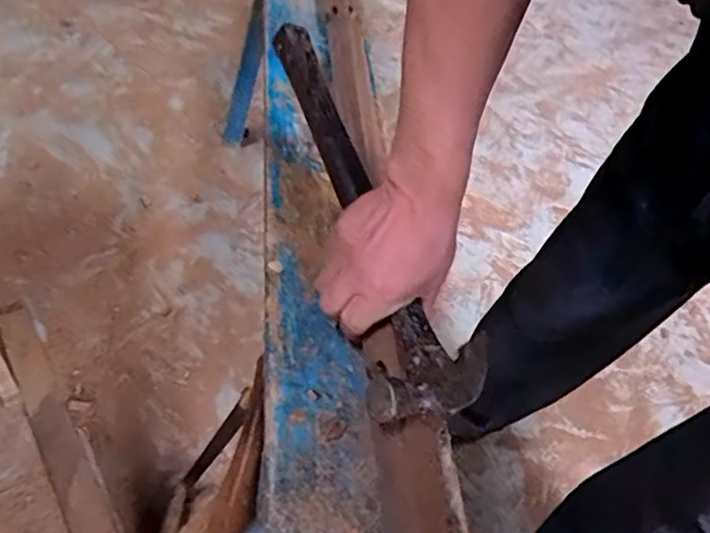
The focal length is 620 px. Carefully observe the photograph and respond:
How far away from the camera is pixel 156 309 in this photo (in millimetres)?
1168

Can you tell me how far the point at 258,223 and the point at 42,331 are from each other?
0.47m

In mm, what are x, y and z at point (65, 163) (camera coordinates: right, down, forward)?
(-654, -232, 1398)

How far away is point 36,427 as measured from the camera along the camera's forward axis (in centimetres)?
97.0

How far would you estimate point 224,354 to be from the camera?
3.591 feet

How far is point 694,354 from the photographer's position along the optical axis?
4.037ft

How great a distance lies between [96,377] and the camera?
105.0 centimetres

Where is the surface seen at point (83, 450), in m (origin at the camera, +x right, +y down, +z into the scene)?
(-0.427, 0.290, 0.974)

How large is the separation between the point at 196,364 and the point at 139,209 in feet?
1.41

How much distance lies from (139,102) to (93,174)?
26.2cm

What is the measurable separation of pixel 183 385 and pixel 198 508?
0.22 m

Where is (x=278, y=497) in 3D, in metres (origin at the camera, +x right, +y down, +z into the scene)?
(-0.055, 0.165, 0.443)

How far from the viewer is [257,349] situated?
1.11m

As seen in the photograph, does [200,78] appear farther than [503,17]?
Yes

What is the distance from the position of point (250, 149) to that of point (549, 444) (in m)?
0.92

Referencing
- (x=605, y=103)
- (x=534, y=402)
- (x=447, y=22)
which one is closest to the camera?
(x=447, y=22)

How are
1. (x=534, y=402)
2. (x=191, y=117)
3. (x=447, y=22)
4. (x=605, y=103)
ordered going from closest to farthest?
(x=447, y=22) < (x=534, y=402) < (x=191, y=117) < (x=605, y=103)

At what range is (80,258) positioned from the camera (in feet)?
4.05

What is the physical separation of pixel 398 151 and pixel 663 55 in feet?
6.75

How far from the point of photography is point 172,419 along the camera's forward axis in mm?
1022

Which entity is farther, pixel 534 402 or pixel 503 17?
pixel 534 402

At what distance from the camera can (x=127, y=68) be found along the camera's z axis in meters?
1.60

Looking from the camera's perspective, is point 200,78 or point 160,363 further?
point 200,78
